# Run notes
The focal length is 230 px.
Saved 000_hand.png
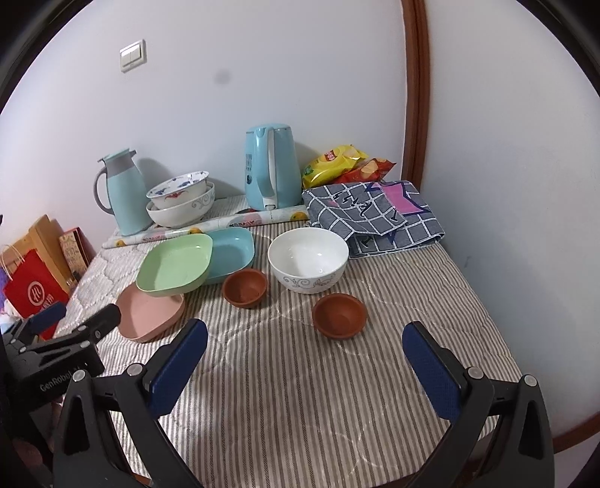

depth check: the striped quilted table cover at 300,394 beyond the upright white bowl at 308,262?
no
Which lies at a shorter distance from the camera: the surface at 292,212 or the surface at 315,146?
surface at 292,212
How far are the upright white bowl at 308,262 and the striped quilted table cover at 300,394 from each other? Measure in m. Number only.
0.214
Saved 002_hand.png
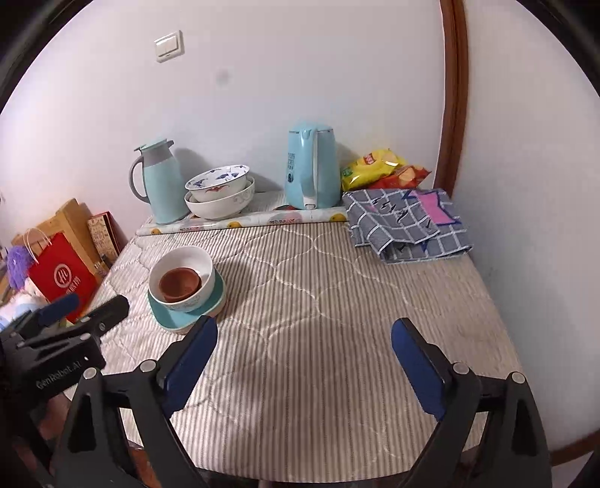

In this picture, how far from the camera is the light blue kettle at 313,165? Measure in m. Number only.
0.449
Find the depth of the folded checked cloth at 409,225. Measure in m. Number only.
0.459
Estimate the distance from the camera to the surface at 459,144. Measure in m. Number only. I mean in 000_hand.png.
0.427
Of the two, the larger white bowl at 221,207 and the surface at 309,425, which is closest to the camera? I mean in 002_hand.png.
surface at 309,425
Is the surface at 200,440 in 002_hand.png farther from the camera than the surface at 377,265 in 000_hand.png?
no
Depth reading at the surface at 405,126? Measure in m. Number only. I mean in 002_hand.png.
0.562
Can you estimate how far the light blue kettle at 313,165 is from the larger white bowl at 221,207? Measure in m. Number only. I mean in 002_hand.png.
0.236
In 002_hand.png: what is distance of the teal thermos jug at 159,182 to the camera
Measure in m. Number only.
0.518
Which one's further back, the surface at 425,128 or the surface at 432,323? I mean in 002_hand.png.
surface at 425,128
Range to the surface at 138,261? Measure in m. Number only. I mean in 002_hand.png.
0.487
